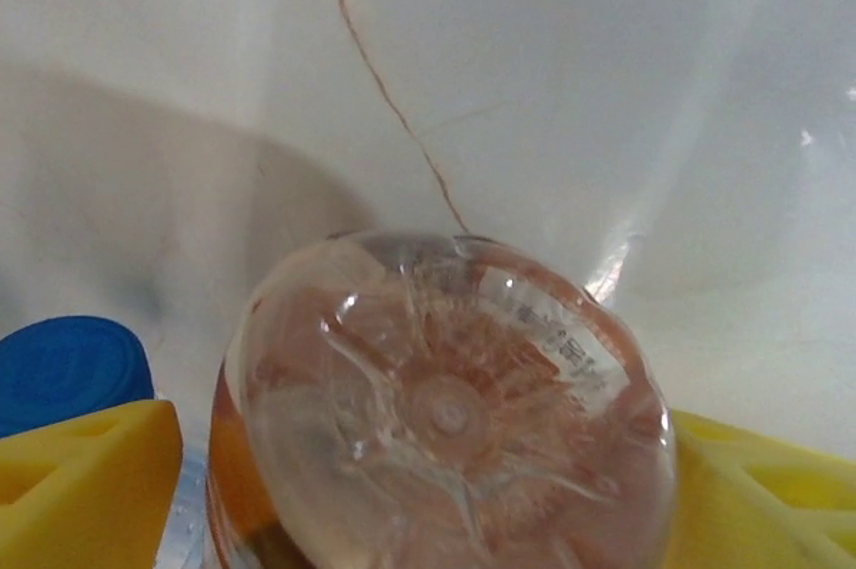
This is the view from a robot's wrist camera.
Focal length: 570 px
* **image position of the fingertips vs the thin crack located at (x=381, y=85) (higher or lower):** lower
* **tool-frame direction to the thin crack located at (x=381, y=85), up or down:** up
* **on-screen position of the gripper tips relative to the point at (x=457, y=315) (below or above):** below
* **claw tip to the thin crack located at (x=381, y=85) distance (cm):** 5.7
